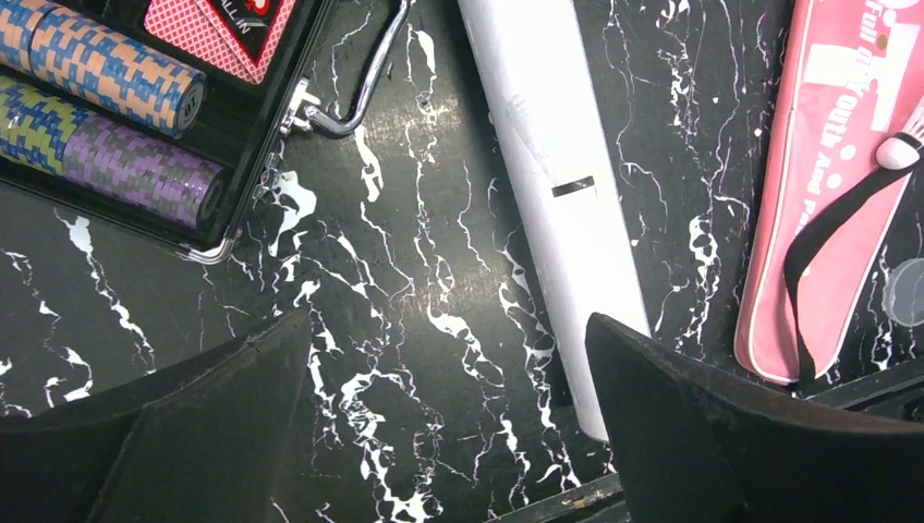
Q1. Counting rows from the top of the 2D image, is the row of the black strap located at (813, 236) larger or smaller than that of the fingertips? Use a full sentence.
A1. The row number is smaller for the black strap located at (813, 236).

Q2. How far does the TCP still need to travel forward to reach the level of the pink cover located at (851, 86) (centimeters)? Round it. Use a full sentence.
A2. Depth-wise, along the approach, the pink cover located at (851, 86) lies in front of the fingers by 26 cm.

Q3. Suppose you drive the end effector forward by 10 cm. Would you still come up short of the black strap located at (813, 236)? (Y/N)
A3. Y.

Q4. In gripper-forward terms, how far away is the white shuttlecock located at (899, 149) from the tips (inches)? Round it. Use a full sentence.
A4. The axial distance from the jaws to the white shuttlecock located at (899, 149) is 9 in.

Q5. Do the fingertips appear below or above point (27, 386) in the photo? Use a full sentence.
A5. The fingertips appear above point (27, 386) in the photo.

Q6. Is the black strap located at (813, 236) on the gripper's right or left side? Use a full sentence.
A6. From the hand's current position, the black strap located at (813, 236) is to the right.

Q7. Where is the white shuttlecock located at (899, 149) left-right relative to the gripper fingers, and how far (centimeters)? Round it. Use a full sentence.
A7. The lateral shift required before the jaws line up with the white shuttlecock located at (899, 149) is 36 cm right.

